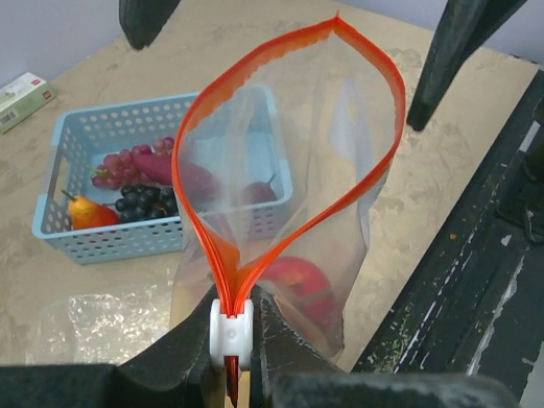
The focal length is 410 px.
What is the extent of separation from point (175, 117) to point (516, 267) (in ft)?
1.57

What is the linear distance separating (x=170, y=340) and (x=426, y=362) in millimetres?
399

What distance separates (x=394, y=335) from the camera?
17.32 inches

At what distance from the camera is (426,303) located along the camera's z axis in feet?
1.50

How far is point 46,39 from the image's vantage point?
0.71 meters

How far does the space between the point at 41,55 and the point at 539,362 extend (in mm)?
860

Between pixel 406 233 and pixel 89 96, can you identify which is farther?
pixel 89 96

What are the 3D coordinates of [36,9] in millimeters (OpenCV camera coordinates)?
(-395, -325, 677)

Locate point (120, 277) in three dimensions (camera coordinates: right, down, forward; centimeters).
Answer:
(-18.8, 9.1, 49.5)

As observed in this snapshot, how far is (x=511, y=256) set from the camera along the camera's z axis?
0.48 meters

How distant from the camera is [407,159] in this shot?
23.06 inches

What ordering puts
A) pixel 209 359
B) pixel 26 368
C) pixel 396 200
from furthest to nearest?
pixel 396 200, pixel 209 359, pixel 26 368

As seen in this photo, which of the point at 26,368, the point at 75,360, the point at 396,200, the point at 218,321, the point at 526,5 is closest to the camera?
the point at 26,368

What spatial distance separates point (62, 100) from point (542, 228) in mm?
757

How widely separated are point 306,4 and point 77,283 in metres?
0.69

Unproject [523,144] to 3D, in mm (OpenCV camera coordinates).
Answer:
(361, -85, 589)

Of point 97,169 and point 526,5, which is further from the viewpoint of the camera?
point 526,5

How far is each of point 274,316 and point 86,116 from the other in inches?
21.52

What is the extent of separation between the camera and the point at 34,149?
63.8 cm

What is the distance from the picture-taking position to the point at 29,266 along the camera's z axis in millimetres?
512

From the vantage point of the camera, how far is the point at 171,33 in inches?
31.78

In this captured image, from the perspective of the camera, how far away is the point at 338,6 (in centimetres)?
82.9

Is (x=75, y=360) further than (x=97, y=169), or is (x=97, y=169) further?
(x=97, y=169)
